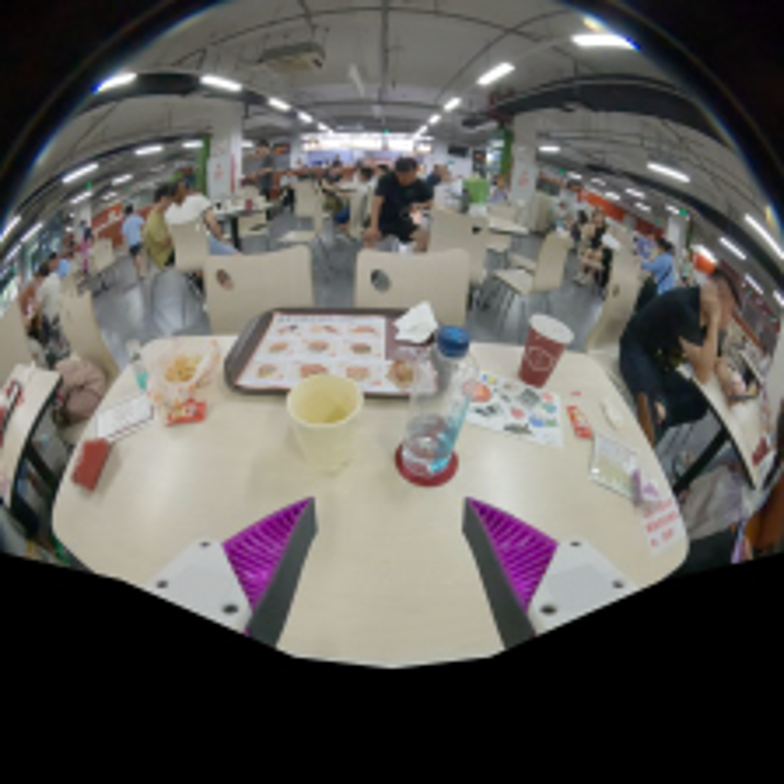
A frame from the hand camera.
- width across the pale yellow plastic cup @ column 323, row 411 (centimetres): 7.1
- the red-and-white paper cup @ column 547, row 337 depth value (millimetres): 493
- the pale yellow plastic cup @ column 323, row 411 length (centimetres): 11.8
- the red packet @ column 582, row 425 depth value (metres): 0.496
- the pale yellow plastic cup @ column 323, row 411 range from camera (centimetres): 41.4
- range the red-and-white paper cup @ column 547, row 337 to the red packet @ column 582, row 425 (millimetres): 180
